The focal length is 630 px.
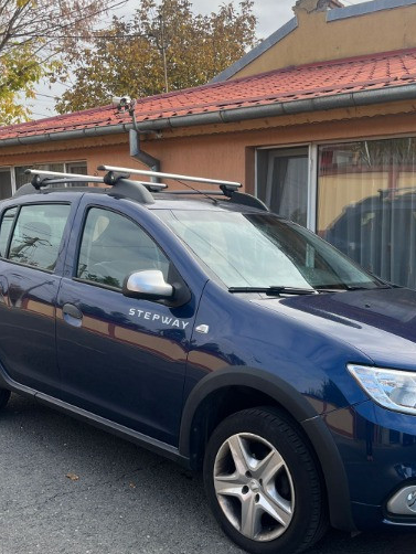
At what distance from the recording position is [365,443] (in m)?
2.45

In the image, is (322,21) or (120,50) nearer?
(322,21)

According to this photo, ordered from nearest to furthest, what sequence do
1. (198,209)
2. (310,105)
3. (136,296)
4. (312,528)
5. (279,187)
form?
(312,528)
(136,296)
(198,209)
(310,105)
(279,187)

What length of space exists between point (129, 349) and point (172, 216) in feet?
2.62

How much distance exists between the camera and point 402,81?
5576 millimetres

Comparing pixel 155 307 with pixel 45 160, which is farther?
pixel 45 160

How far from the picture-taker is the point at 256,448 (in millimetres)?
2884

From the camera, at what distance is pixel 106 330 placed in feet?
11.5

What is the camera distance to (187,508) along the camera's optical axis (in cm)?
339

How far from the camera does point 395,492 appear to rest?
245 cm

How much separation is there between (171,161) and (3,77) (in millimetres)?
10238

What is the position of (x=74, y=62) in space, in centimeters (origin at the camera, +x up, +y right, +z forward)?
(653, -405, 1981)

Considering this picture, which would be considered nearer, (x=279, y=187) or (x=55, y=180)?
(x=55, y=180)

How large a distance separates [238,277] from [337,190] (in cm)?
393

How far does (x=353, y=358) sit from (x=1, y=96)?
1613 cm

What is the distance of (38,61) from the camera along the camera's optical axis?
16893mm

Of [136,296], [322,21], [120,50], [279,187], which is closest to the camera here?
[136,296]

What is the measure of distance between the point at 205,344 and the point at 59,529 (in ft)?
3.99

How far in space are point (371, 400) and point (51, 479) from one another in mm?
2168

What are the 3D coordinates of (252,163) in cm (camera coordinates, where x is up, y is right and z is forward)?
(134, 53, 755)

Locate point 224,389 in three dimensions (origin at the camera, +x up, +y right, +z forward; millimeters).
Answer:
(-529, 79, 2935)

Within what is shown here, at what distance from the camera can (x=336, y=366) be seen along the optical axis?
2.57m

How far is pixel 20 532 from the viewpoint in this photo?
10.3 feet
